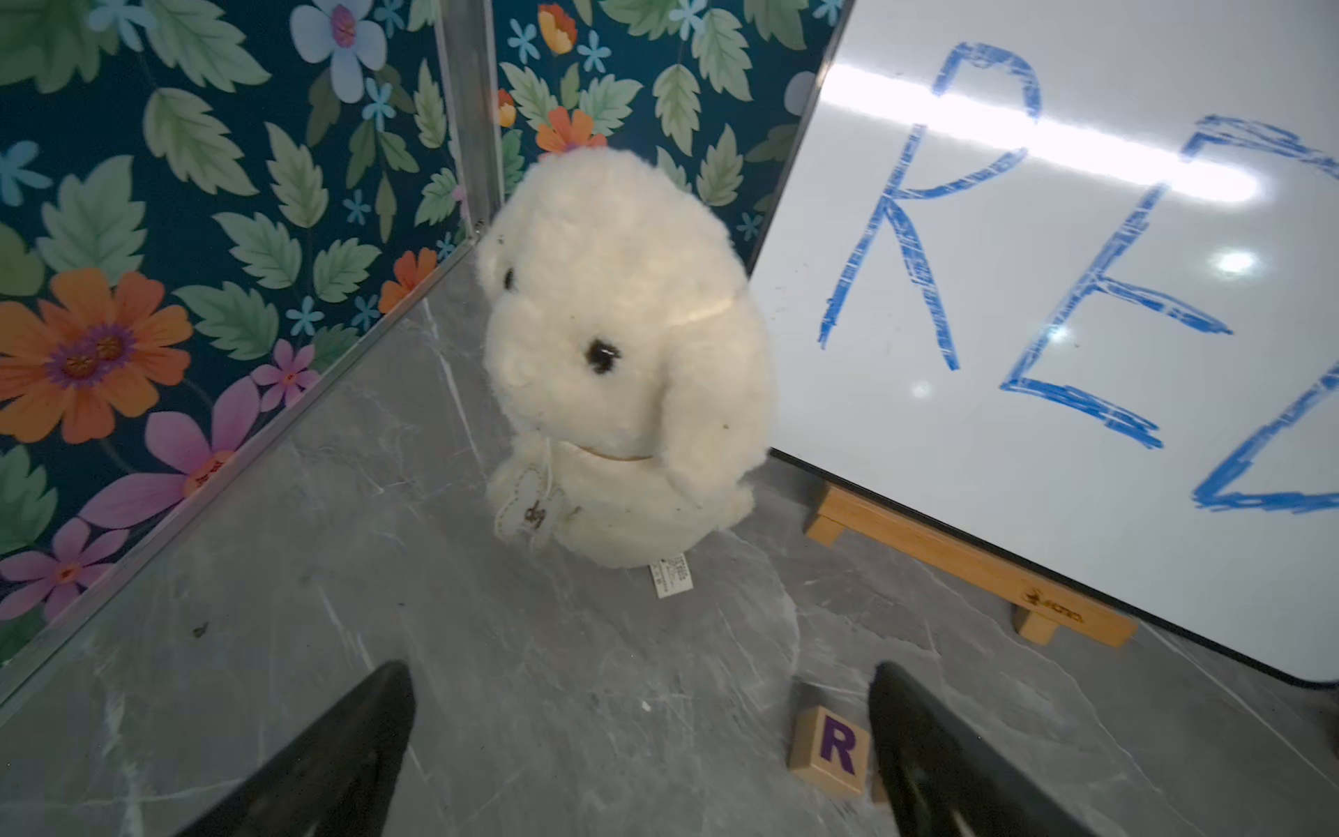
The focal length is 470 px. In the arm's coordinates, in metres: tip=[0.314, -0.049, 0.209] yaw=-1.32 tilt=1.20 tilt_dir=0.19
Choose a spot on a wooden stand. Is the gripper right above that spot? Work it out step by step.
Wooden stand: at (1048, 608)
Where the gripper would land: (582, 792)
Gap right in the image ≈ 0.276 m
Gap up in the image ≈ 0.085 m
Image right, in the arm's axes = (cos(yaw), sin(yaw)) = (cos(-1.32), sin(-1.32)) = (0.248, -0.969)
Image up, in the arm's axes = (-sin(yaw), cos(yaw)) = (0.969, 0.248)
Move = gap right × image right + gap up × image up = 0.276 × (0.248, -0.969) + 0.085 × (0.969, 0.248) = (0.151, -0.246) m
Goal = tip + move = (0.314, -0.049) + (0.151, -0.246) = (0.465, -0.295) m
Distance to move = √(0.151² + (-0.246)²) = 0.289 m
Lined up (within 0.02 m)? 0.289 ≥ 0.02, so no
